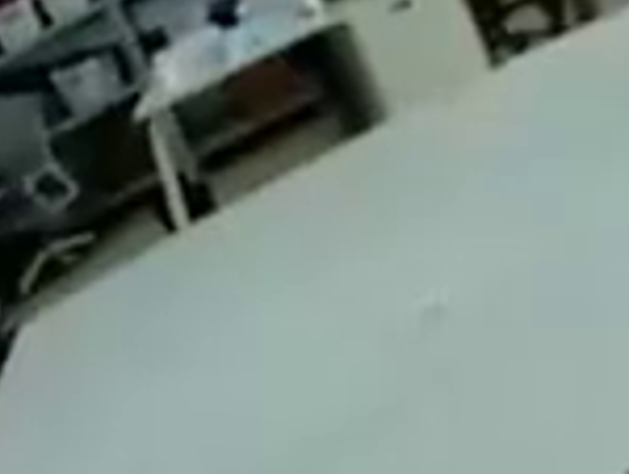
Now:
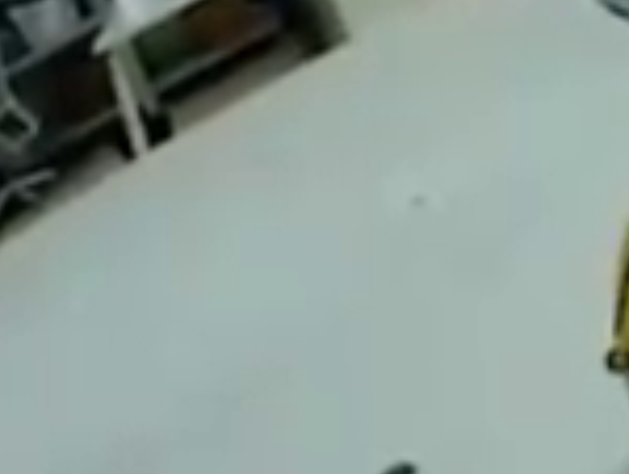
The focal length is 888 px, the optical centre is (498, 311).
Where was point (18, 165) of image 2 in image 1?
[58, 227]
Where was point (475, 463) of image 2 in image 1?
out of view
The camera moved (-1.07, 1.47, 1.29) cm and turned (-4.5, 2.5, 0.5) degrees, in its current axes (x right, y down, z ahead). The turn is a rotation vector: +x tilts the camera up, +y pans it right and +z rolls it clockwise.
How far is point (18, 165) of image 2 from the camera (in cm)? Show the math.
Same point in image 1: (58, 227)
Lens distortion: too large to triangulate
Depth by eye ≈ 450.0 cm
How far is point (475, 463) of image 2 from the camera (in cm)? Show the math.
Same point in image 1: out of view, so can't triangulate
Depth by eye ≈ 41.9 cm
